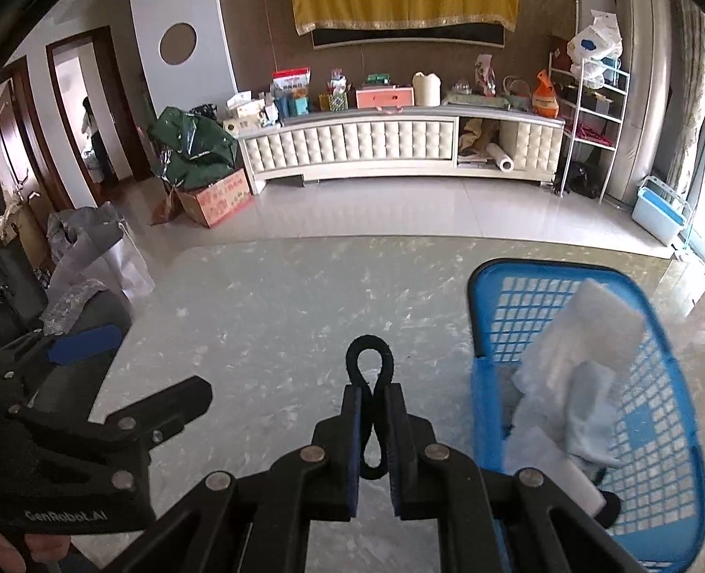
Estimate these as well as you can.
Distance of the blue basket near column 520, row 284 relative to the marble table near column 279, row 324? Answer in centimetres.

Approx. 27.9 cm.

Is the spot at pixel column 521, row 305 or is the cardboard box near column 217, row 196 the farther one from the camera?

The cardboard box near column 217, row 196.

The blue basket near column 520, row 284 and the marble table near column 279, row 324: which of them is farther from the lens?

The marble table.

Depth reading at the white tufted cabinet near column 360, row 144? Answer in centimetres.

Approx. 138.0 cm.

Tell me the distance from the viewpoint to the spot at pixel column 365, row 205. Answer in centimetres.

Approx. 136.2 cm.

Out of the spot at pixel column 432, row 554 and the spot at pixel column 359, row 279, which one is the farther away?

The spot at pixel column 359, row 279.

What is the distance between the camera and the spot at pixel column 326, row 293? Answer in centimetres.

Approx. 40.8 cm.

